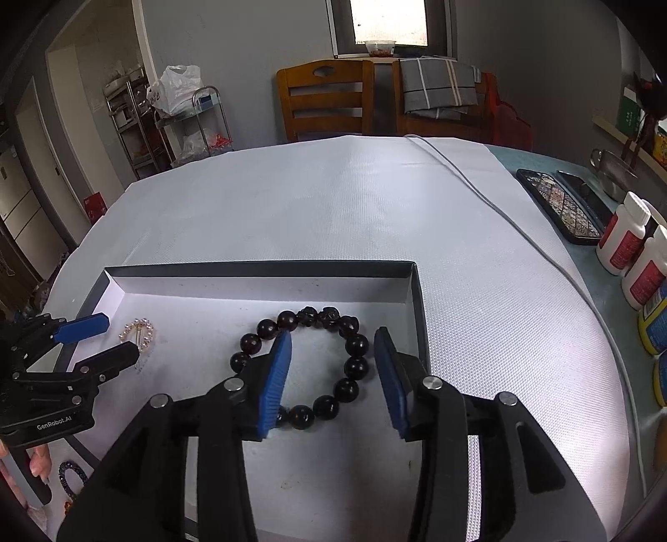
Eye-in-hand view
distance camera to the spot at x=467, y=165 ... 31.4 cm
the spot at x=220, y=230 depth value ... 27.1 cm
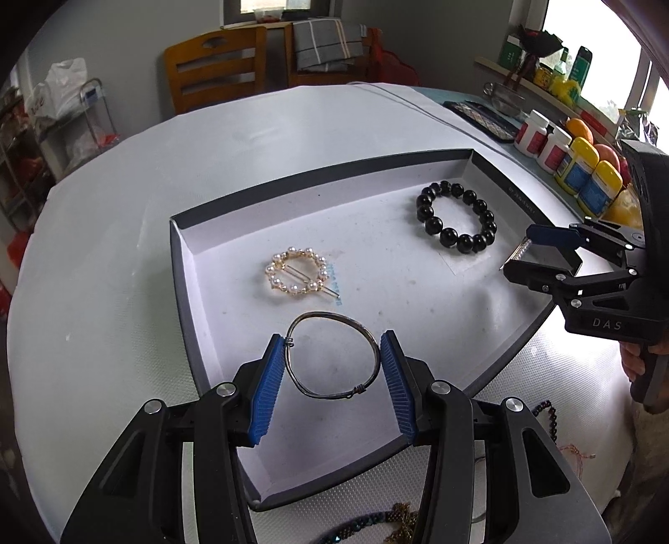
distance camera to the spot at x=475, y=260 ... 19.1 cm
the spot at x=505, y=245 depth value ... 20.6 cm
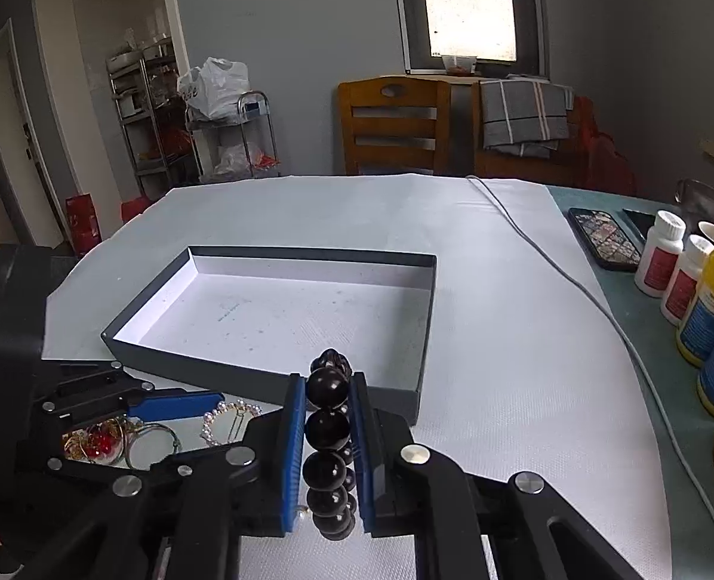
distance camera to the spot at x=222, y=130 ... 129.1 cm
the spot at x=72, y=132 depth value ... 168.5 cm
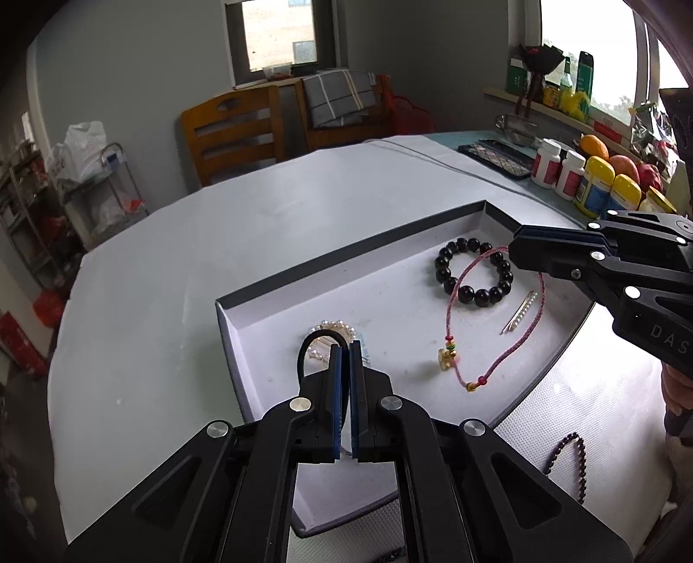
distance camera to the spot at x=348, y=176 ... 40.6 cm
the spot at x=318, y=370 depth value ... 18.6 cm
